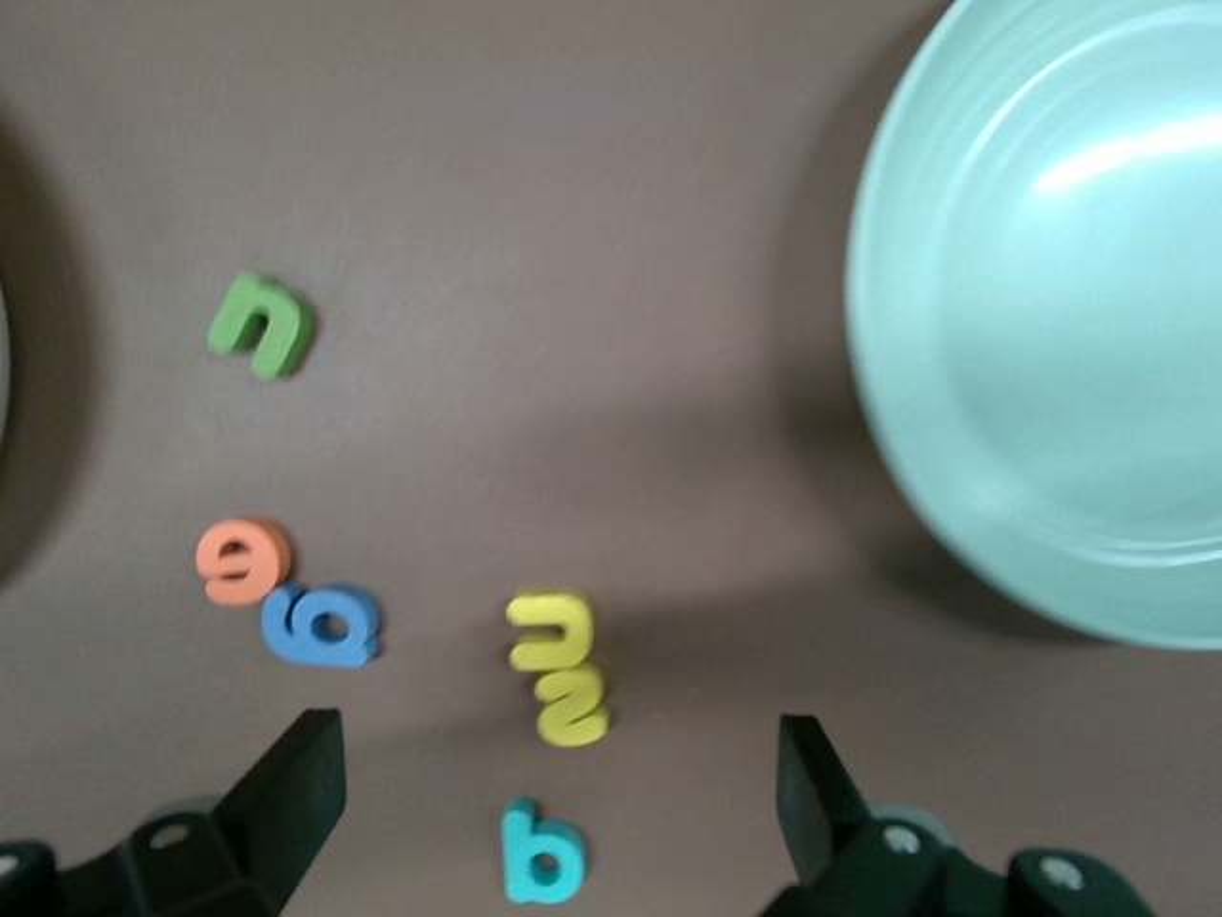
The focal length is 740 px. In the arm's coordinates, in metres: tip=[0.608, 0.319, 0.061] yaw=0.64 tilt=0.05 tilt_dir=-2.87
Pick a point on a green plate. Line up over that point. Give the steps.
Green plate: pixel (1070, 323)
Going straight down, the gripper lands at: (586, 641)
Error right in the picture ≈ 0.138 m
Error up in the picture ≈ 0.092 m
Picture right, in the arm's axes = (cos(yaw), sin(yaw)) = (cos(0.64), sin(0.64)) = (0.802, 0.597)
Picture up, in the arm's axes = (-sin(yaw), cos(yaw)) = (-0.597, 0.802)
Move = error right × picture right + error up × picture up = 0.138 × (0.802, 0.597) + 0.092 × (-0.597, 0.802) = (0.056, 0.156) m
Target = tip + move = (0.608, 0.319) + (0.056, 0.156) = (0.664, 0.475) m
Distance to move = √(0.056² + 0.156²) = 0.166 m
Lined up already (within 0.02 m)? 0.166 ≥ 0.02, so no
